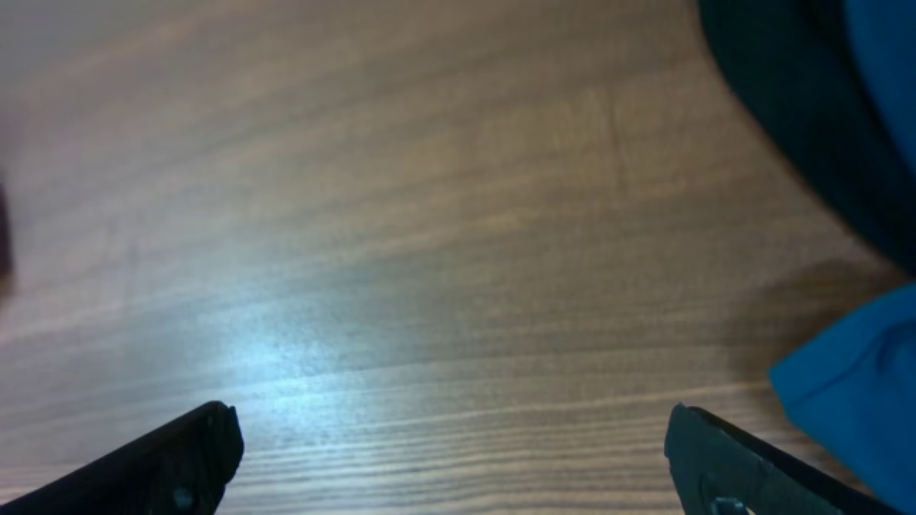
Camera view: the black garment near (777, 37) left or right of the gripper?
right

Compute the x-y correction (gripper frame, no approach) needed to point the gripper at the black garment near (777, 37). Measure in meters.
right: 0.205, then up: 0.076

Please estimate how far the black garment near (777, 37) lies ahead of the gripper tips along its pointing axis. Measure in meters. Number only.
0.255

